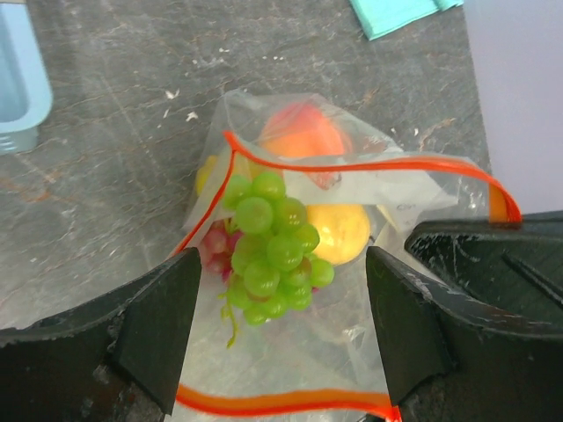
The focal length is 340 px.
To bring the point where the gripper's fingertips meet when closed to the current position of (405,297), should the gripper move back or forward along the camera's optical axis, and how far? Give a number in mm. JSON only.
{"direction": "back", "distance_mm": 50}

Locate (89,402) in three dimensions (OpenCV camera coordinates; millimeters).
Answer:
(-39, 38, 67)

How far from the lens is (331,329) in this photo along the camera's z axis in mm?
372

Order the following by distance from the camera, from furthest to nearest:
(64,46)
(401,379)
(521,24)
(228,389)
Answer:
(521,24)
(228,389)
(64,46)
(401,379)

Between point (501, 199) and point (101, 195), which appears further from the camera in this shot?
point (101, 195)

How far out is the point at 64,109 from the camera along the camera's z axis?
256mm

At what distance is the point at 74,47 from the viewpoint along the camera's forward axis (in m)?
0.262

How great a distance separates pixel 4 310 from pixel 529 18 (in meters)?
0.735

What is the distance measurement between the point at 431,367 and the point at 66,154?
0.903 ft

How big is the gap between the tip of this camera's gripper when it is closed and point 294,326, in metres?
0.222

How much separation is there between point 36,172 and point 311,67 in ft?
0.936

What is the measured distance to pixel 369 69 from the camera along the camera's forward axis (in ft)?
1.426

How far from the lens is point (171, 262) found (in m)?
0.124

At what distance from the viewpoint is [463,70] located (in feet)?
1.812

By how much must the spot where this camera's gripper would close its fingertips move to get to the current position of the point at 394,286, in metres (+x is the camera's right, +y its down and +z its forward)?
(0.037, 0.005, -0.040)

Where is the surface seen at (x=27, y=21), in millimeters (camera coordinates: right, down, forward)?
(-135, -99, 177)

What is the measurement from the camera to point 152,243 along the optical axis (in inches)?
11.09

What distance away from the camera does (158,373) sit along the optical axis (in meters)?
0.101

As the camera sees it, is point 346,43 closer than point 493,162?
Yes

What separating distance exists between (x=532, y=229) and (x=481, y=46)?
59.9cm

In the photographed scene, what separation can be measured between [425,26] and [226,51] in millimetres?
339

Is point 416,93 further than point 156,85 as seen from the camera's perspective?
Yes

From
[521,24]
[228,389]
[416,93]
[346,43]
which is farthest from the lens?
[521,24]

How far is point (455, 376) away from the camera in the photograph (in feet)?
0.234

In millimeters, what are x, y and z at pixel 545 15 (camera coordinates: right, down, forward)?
(387, -292, 509)

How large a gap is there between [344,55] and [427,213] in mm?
327

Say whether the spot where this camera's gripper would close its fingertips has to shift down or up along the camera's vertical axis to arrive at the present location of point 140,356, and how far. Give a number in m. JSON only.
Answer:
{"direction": "down", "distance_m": 0.019}
